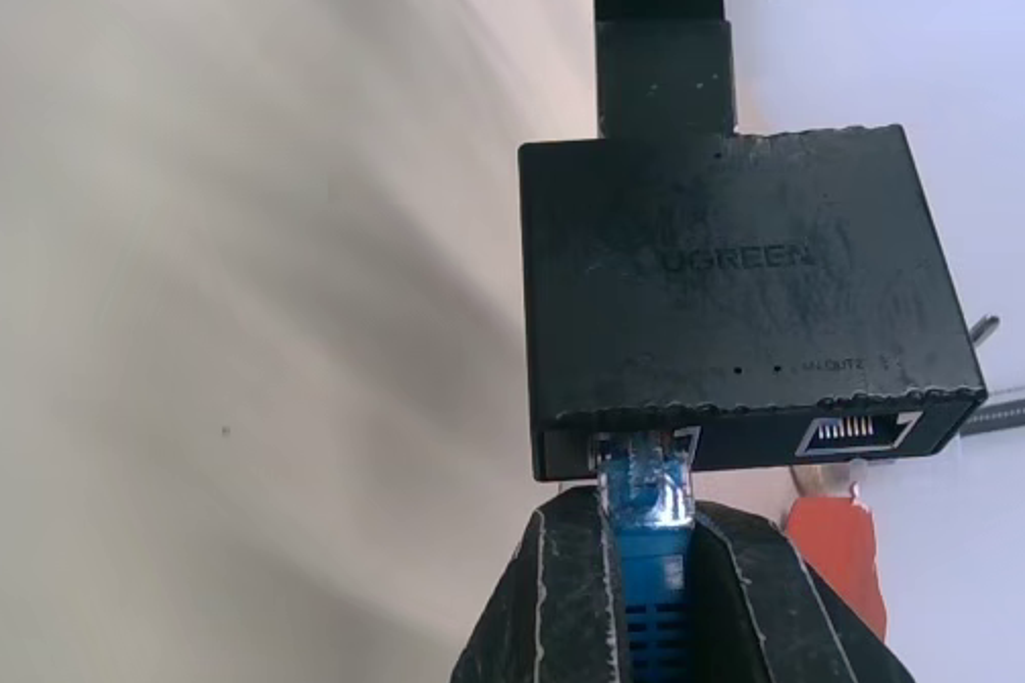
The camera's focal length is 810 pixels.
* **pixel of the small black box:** (742, 298)
